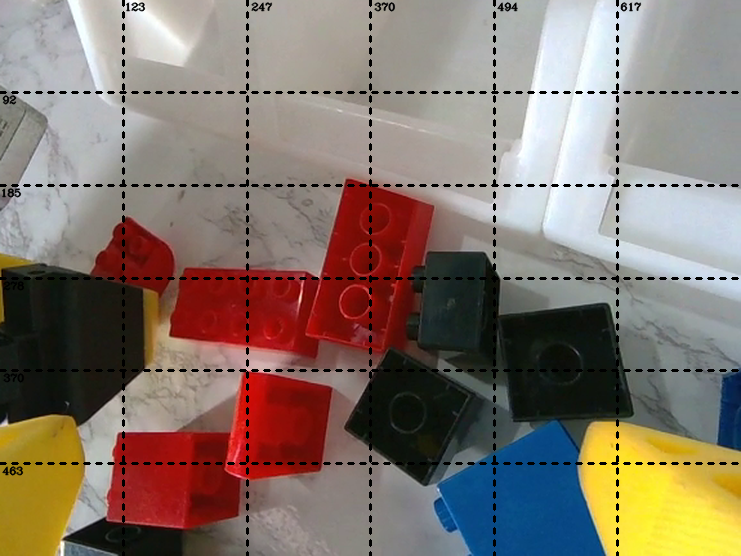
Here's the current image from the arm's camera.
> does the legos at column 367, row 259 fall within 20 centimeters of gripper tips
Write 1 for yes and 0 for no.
1
